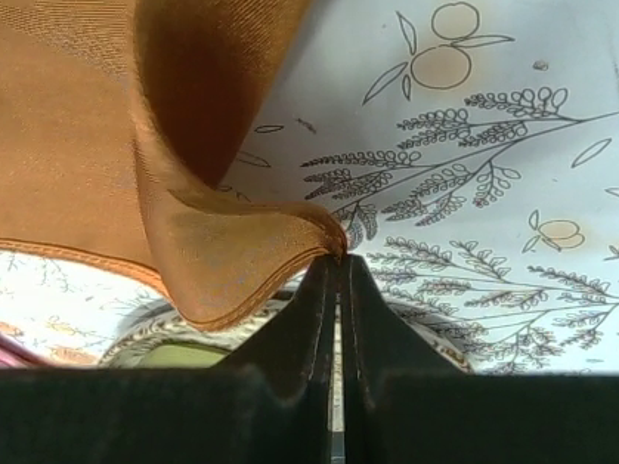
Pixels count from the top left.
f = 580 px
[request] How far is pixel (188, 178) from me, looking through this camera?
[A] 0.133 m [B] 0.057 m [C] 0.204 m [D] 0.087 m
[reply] A
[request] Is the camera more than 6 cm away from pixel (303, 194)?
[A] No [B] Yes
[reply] B
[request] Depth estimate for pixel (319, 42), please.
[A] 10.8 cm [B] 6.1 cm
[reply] A
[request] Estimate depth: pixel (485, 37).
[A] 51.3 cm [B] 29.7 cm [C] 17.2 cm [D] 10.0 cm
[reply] D
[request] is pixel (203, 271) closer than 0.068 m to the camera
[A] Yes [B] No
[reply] B
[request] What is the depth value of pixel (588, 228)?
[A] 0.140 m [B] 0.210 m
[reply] A
